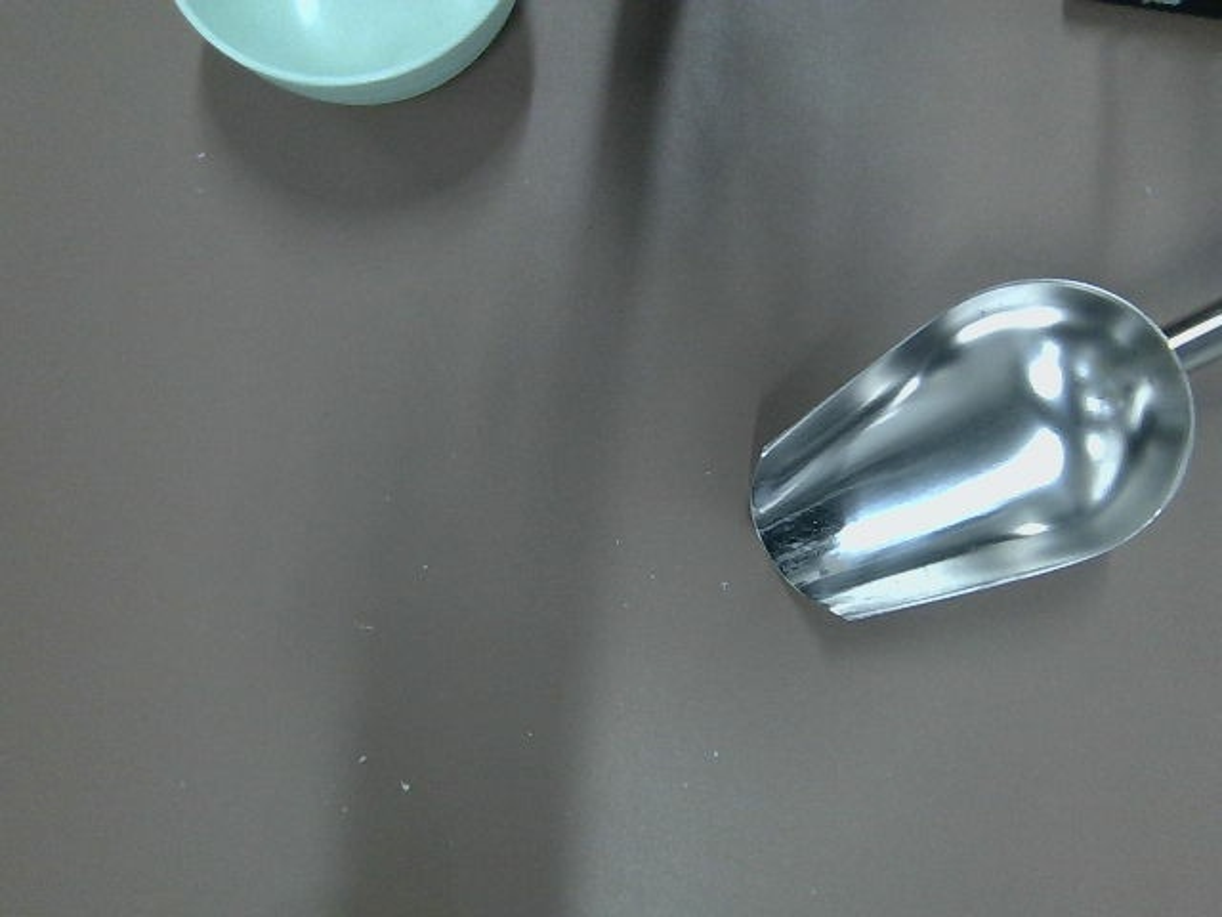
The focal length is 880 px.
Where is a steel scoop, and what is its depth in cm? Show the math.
Pixel: (1016, 440)
Edges: (752, 500), (1188, 385)
Apparent size = √((1188 − 752)² + (500 − 385)²) = 451 px
True size ≈ 15.4 cm
Depth = focal length × true size / apparent size = 880 × 15.4 / 451 = 30.0 cm
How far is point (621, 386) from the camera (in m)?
0.34
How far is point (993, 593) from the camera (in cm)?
33.4
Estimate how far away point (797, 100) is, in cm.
34.9
